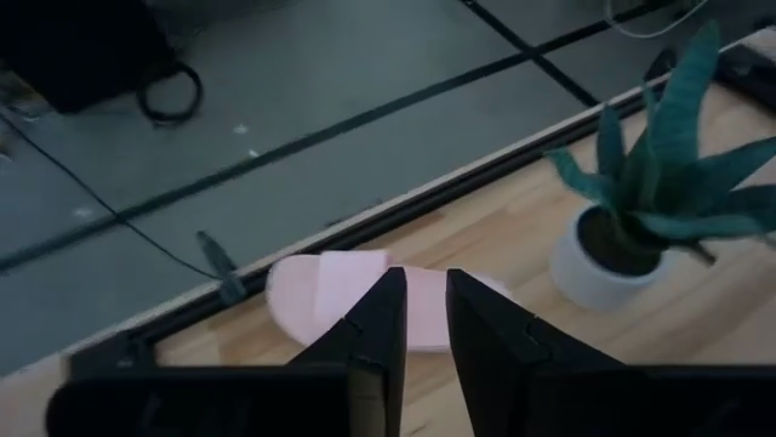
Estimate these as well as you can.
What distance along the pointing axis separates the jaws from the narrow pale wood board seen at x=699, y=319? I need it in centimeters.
The narrow pale wood board seen at x=699, y=319: 24.7 cm.
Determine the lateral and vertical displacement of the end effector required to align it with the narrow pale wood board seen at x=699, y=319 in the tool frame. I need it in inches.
Aligning the claw with the narrow pale wood board seen at x=699, y=319 in gripper coordinates takes 12.1 in right and 6.9 in down.
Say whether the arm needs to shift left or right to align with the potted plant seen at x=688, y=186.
Easy: right.
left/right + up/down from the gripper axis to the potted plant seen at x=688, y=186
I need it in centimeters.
Aligning the claw with the potted plant seen at x=688, y=186 in the gripper frame takes 22.1 cm right and 2.1 cm down.
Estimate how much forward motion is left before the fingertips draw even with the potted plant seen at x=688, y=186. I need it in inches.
Around 7.8 in to go.
